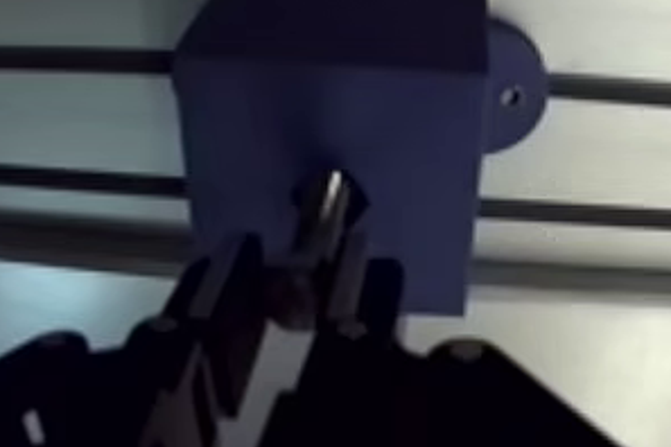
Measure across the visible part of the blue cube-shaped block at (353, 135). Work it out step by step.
Physical size ≈ 7.3 cm
Opposite edges: (182, 126), (482, 142)
Apparent size = √((482 − 182)² + (142 − 126)²) = 300 px
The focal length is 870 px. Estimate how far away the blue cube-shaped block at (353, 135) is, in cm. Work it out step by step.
Distance from the camera = focal length × physical size ÷ apparent size = 870 × 7.3 ÷ 300 = 21.2 cm
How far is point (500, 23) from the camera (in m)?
0.260
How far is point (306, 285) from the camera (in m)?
0.170
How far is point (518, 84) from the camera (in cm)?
26.5
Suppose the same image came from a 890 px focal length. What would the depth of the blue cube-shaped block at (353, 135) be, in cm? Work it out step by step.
Distance from the camera = focal length × physical size ÷ apparent size = 890 × 7.3 ÷ 300 = 21.7 cm
